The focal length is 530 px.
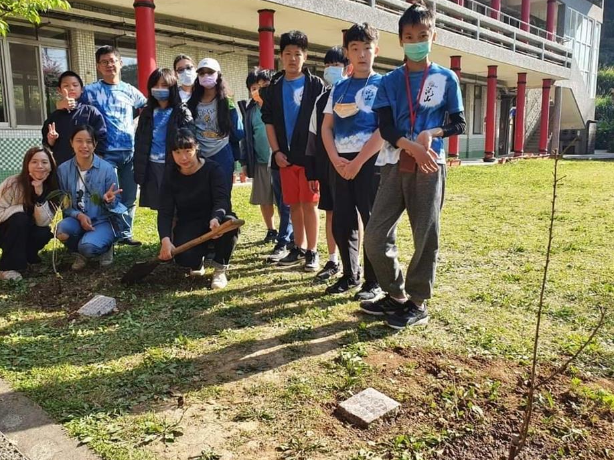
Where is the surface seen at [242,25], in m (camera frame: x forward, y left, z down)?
(11.78, 1.43, -4.54)

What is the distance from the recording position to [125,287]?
3872 millimetres

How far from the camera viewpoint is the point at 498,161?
1949 cm

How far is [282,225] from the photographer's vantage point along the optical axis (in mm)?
4875

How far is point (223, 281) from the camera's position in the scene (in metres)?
3.92

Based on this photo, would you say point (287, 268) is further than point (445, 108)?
Yes

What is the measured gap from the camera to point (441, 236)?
19.1 ft

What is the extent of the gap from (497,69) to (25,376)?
20595 mm

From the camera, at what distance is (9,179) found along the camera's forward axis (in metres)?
4.12

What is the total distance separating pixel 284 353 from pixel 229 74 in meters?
11.1

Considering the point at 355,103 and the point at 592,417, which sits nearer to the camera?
the point at 592,417

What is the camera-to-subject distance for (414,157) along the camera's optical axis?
2813mm

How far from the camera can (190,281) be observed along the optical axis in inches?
159

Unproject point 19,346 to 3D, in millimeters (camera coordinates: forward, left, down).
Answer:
(2877, 1570, 637)

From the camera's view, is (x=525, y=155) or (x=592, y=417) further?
(x=525, y=155)

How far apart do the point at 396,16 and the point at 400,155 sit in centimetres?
1107

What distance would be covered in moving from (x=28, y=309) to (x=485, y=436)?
2901 mm

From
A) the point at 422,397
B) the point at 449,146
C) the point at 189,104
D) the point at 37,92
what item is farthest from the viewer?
the point at 449,146

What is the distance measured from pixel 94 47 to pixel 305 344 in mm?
9212

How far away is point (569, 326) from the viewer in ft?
10.4

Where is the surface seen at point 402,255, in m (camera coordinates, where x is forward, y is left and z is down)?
(4.90, -0.87, 0.23)

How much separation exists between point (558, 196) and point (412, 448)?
26.7 ft

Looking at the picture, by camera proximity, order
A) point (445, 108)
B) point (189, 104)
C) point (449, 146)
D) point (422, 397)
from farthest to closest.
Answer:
point (449, 146), point (189, 104), point (445, 108), point (422, 397)
